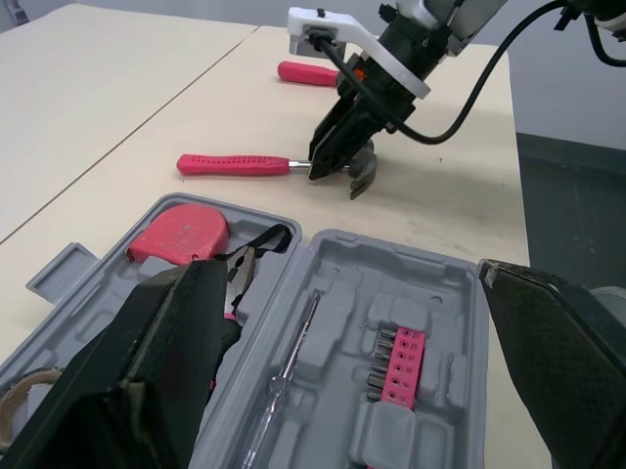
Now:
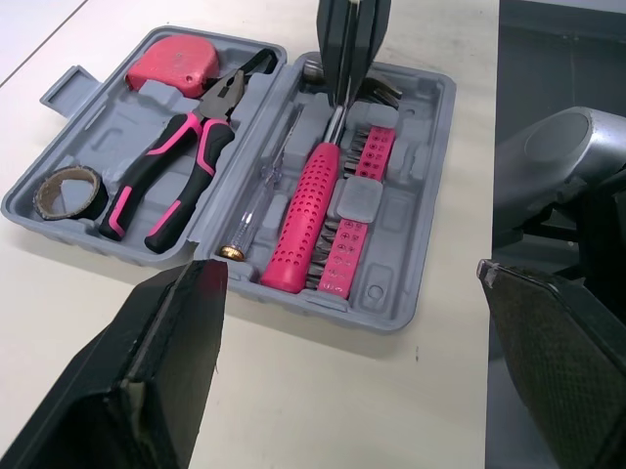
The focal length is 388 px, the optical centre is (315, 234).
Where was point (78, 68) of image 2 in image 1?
[76, 246]
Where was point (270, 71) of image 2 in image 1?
[283, 249]
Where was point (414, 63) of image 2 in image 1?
[437, 240]
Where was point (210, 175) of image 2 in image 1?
[210, 388]
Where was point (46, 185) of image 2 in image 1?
[10, 394]
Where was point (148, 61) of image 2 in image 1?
[153, 233]
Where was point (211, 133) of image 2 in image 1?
hidden
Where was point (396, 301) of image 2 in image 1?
out of view
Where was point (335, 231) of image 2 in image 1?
out of view
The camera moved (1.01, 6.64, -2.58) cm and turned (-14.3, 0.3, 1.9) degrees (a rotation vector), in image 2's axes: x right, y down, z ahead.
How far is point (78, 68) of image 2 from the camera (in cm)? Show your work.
Same point in image 1: (76, 246)
Lens distortion: small
Corrected for the turn = (76, 246) rotated by (14.3, -0.3, -1.9) degrees = (67, 156)
Disparity in y = 156 − 68 = 88 px
Pixels from centre = 156 − 234 = -78 px
Depth = (focal length × move down − pixels from centre × move ahead) ÷ disparity = (388 × 6.64 − (-78) × (-2.58)) ÷ 88 = (2576.32 − 201.24) ÷ 88 = 2375.08 ÷ 88 = 27.0 cm
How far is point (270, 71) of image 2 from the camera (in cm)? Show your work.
Same point in image 1: (283, 249)
Lens distortion: small
Corrected for the turn = (283, 249) rotated by (14.3, -0.3, -1.9) degrees = (279, 152)
Disparity in y = 152 − 71 = 81 px
Pixels from centre = 152 − 234 = -82 px
Depth = (focal length × move down − pixels from centre × move ahead) ÷ disparity = (388 × 6.64 − (-82) × (-2.58)) ÷ 81 = (2576.32 − 211.56) ÷ 81 = 2364.76 ÷ 81 = 29.2 cm
